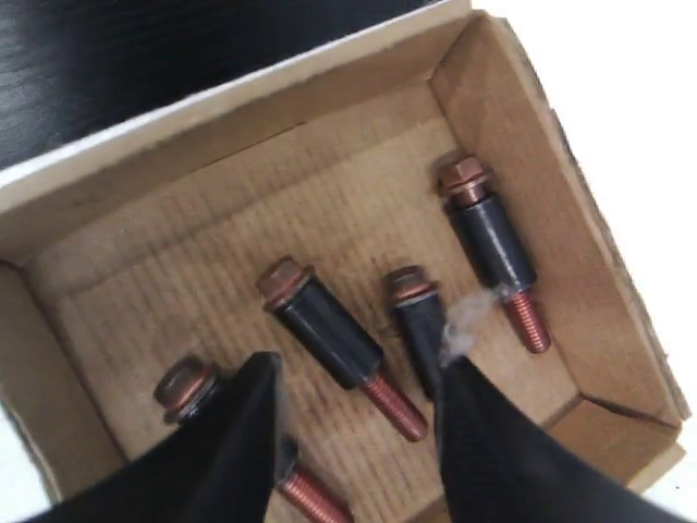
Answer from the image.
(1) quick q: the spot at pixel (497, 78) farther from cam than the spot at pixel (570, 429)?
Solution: no
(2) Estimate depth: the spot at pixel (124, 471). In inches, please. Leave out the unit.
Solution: 2.8
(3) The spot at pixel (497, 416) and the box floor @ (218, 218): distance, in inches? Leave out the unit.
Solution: 4.4
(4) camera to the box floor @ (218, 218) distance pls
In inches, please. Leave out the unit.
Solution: 6.7
